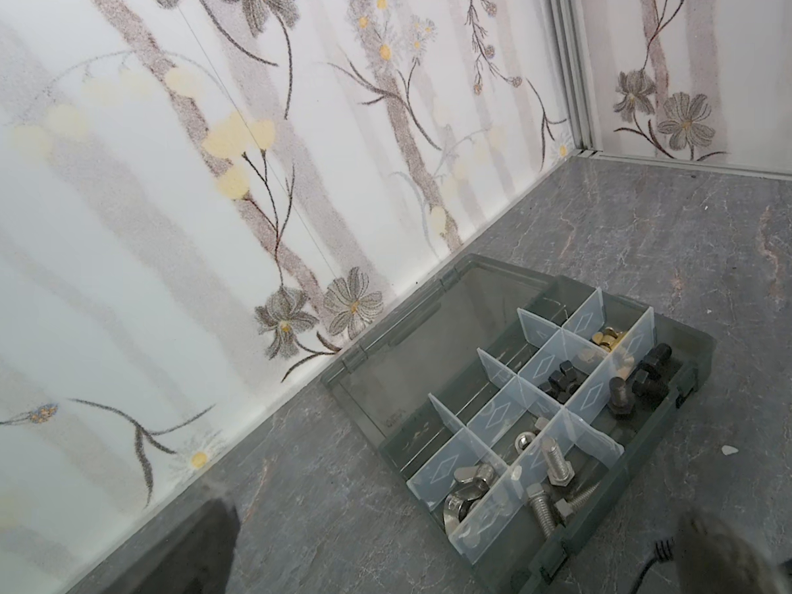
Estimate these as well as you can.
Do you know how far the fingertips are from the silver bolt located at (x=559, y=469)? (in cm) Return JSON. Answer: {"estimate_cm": 34.4}
